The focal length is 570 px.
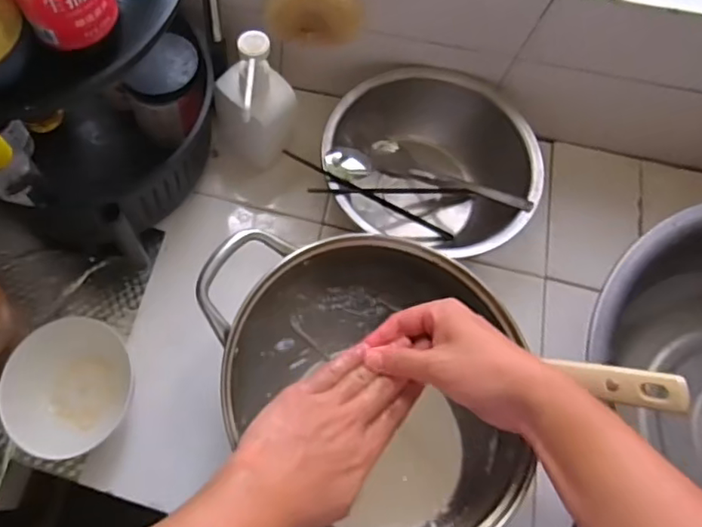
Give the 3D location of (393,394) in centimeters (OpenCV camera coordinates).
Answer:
(2.7, 10.0, 49.2)

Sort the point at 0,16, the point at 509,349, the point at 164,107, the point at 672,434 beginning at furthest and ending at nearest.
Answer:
the point at 672,434, the point at 164,107, the point at 509,349, the point at 0,16

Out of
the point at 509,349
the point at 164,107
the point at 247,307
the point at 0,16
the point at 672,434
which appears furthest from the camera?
the point at 672,434

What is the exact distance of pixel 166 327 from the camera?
60.6 cm

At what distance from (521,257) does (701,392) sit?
199 millimetres

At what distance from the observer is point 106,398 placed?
0.583m

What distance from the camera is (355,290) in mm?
575

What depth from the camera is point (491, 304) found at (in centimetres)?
53.7

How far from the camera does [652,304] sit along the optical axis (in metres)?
0.693

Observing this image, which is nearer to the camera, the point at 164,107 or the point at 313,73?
the point at 164,107

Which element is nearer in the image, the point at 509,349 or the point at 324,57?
the point at 509,349

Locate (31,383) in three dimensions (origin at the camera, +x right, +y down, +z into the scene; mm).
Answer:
(-315, 118, 536)

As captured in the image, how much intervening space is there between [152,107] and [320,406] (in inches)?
13.21

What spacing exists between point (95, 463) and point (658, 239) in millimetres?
570

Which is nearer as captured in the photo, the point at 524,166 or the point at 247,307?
the point at 247,307

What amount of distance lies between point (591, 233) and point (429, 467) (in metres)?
0.336

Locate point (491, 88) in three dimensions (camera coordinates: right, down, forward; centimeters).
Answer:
(14.8, -19.6, 65.7)

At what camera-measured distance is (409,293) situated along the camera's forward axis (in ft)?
1.887

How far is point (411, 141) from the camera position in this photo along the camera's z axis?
70.4 cm

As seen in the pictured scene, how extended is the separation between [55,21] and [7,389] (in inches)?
14.26

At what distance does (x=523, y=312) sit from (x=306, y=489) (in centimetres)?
34.9

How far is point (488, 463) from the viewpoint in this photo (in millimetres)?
554

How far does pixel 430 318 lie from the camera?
48.8 centimetres
